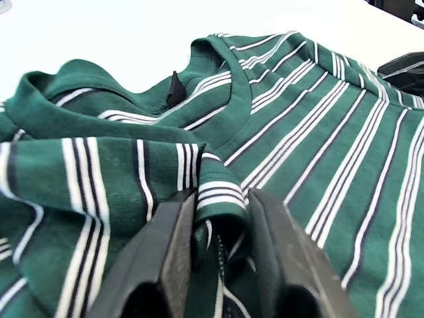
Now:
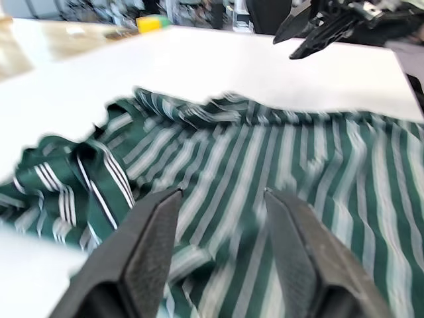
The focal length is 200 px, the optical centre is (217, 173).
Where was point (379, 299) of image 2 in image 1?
on the gripper
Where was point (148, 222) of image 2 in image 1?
on the gripper
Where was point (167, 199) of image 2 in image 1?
on the gripper
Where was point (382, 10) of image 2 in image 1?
out of view
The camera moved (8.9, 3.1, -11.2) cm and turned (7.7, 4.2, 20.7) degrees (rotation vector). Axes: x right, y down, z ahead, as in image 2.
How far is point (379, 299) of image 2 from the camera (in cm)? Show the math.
In image 1: it moves with the camera, so can't triangulate
Estimated depth ≈ 5.2 cm
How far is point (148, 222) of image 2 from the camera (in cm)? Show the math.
In image 1: it moves with the camera, so can't triangulate
Estimated depth ≈ 6.7 cm
